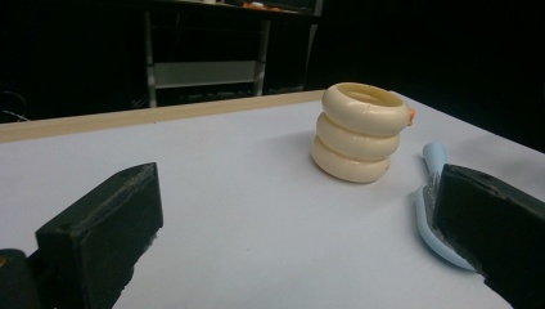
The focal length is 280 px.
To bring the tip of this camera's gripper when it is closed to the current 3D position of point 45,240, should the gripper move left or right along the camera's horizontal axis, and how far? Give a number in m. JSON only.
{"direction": "left", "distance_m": 0.053}

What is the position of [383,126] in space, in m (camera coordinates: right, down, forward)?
(0.119, -0.030, 0.298)

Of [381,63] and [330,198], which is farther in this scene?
[381,63]

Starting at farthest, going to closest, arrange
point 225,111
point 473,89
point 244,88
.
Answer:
point 244,88 → point 473,89 → point 225,111

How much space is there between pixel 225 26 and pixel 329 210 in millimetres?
1628

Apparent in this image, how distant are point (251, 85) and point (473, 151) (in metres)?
1.729

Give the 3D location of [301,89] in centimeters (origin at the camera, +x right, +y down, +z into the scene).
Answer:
(26.3, -59.4, 255.2)

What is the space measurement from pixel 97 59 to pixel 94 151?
3.774ft

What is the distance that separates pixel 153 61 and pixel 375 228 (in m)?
1.563

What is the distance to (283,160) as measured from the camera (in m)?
0.366

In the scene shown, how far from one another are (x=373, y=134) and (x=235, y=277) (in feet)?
0.662

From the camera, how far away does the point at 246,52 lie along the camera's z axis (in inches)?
71.81

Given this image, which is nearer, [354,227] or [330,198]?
[354,227]

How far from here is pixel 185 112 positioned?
0.482m

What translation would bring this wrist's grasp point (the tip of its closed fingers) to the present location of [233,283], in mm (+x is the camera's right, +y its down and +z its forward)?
(-39, 90, 96)

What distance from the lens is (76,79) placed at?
1242 mm

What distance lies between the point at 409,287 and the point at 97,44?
1430 mm

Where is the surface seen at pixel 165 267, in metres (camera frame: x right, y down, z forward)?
(-0.082, 0.086, 0.212)

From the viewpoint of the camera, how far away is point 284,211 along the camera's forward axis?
28.4 centimetres

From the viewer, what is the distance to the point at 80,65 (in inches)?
47.87

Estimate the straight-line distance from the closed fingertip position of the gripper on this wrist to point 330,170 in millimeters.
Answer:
235

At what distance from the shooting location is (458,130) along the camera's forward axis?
1.795 ft

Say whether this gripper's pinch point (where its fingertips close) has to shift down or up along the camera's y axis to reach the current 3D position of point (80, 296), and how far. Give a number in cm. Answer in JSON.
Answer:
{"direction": "down", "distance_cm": 2.1}

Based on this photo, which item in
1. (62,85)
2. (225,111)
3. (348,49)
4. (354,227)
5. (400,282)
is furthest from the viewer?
(348,49)

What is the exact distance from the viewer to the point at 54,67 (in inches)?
46.95

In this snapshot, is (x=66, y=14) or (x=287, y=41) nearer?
(x=66, y=14)

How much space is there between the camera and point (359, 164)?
1.063 feet
